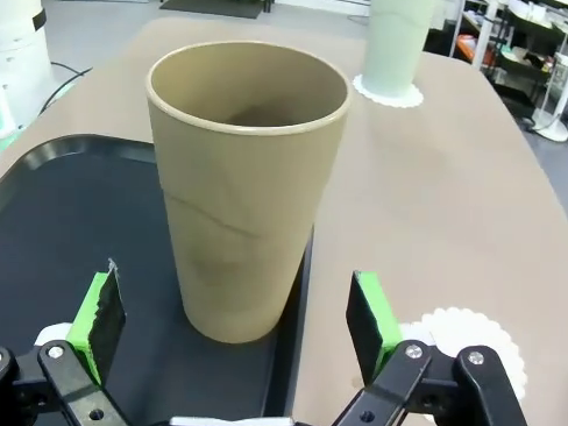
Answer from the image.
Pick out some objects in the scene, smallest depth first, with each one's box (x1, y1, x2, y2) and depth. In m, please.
- brown cup: [147, 42, 352, 343], 0.137 m
- white doily: [402, 308, 527, 402], 0.245 m
- white doily: [353, 74, 424, 108], 0.516 m

